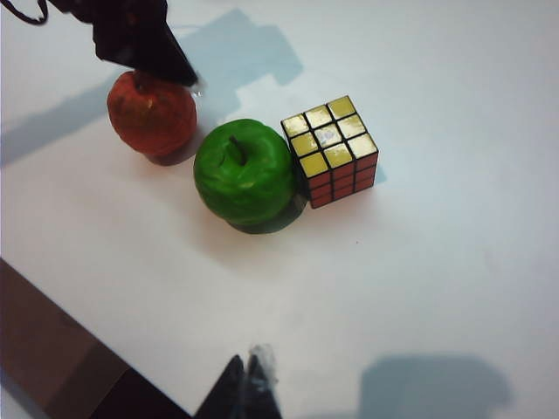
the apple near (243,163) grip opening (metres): 0.072
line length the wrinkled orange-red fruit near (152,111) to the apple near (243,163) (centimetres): 8.7
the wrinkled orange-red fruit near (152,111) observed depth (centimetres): 31.4
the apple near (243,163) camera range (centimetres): 29.5
